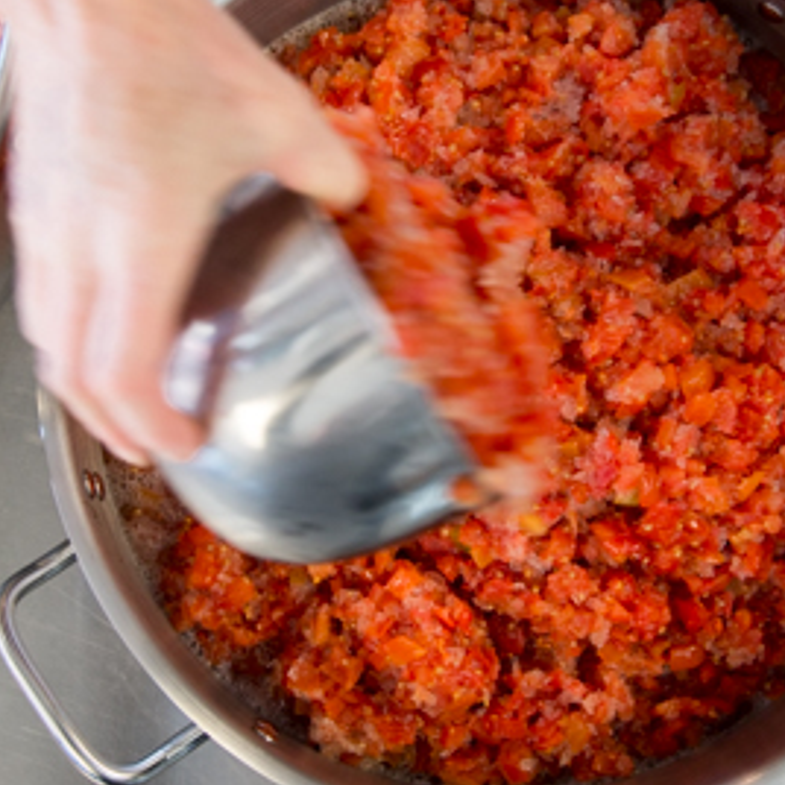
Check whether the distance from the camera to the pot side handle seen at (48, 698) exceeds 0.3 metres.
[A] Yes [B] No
[A]
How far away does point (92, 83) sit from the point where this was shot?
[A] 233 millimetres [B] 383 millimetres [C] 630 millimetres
[B]
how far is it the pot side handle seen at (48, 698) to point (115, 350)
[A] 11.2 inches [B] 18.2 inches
[A]
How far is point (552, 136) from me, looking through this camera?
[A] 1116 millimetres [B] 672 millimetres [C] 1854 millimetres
[B]
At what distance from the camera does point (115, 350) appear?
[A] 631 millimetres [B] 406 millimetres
[B]
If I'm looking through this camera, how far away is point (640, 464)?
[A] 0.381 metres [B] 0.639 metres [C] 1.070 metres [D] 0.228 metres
[B]
